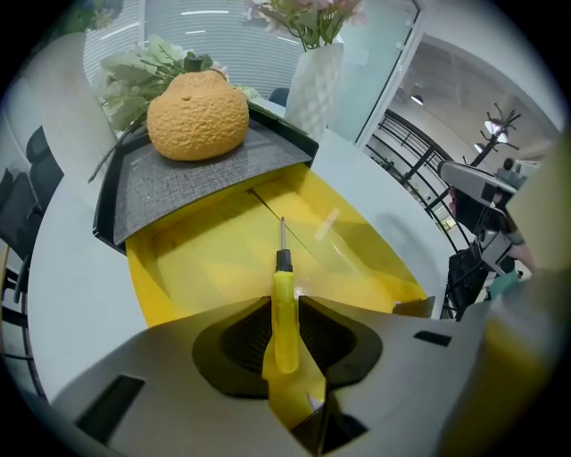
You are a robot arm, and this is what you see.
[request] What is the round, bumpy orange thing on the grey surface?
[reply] An orange-like citrus fruit, real or fake.
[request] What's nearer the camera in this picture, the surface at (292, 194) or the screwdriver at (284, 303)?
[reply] The screwdriver at (284, 303), by the look of it.
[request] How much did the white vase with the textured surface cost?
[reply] Can't tell from the photo.
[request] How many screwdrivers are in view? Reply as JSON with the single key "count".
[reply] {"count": 1}
